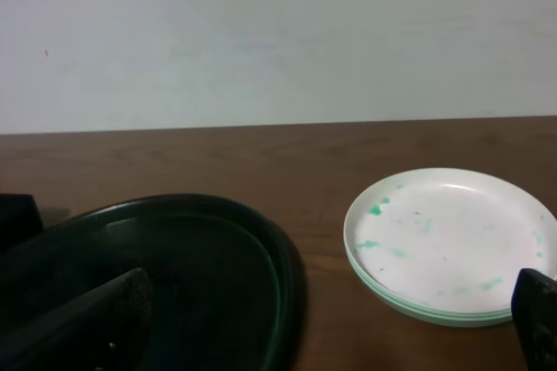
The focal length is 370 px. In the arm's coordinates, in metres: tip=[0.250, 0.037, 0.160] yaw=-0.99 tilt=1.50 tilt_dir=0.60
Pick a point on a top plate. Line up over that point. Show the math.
Top plate: at (454, 242)
Going straight down, the gripper lands: below the picture
Gap right in the picture ≈ 0.089 m
Gap up in the picture ≈ 0.190 m
Picture right, in the arm's axes = (cos(yaw), sin(yaw)) = (cos(-0.99), sin(-0.99)) = (0.549, -0.836)
Picture up, in the arm's axes = (-sin(yaw), cos(yaw)) = (0.836, 0.549)
Move = gap right · picture right + gap up · picture up = 0.089 · (0.549, -0.836) + 0.190 · (0.836, 0.549) = (0.208, 0.030) m
New position = tip + move = (0.250, 0.037) + (0.208, 0.030) = (0.458, 0.067) m
Distance to move = √(0.208² + 0.030²) = 0.210 m
Lined up before moving (within 0.02 m)? 0.210 ≥ 0.02, so no
